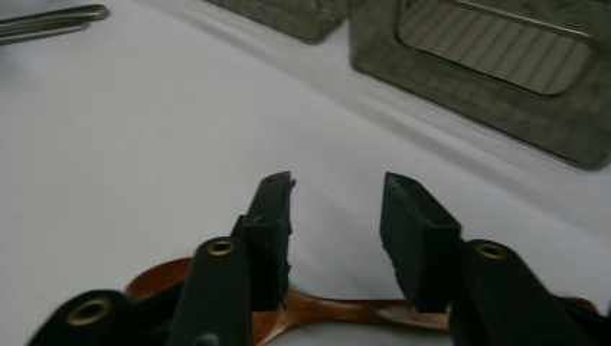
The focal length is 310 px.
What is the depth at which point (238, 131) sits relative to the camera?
0.624 feet

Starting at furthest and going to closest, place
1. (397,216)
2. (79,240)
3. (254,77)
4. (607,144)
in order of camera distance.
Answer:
(254,77), (79,240), (607,144), (397,216)

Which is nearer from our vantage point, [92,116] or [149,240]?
[149,240]

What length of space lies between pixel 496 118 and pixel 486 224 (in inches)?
2.31

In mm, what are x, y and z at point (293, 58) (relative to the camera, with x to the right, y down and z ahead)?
(-8, -81, 220)

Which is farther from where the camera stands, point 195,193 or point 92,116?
point 92,116

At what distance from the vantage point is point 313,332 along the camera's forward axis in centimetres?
12.6

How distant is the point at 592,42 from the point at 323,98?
125 millimetres

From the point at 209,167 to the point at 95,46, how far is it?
18.0 centimetres

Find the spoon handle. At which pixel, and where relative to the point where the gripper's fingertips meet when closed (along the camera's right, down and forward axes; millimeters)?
[339, 310], offset (5, 50, 15)

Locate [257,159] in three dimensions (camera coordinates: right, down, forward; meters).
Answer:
(-0.027, -0.008, 0.177)

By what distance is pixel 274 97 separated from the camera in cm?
20.2

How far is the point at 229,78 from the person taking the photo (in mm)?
218

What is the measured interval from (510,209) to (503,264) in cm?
9.5

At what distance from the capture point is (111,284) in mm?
149

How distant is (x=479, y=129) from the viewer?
6.66 inches

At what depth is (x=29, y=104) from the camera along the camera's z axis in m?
0.232

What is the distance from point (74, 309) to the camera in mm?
56
